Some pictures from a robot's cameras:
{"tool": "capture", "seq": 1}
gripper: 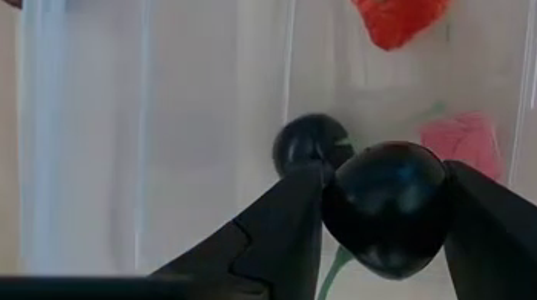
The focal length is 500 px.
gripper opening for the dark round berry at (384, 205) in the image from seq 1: 0.9 inches
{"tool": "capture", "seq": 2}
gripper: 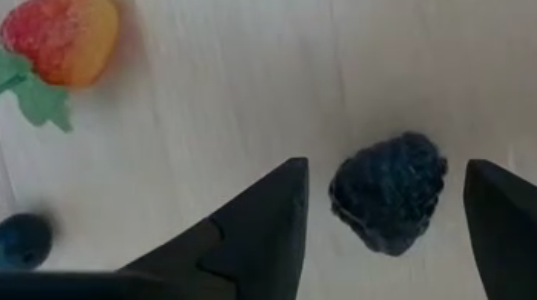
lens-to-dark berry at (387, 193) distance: 4.2 inches
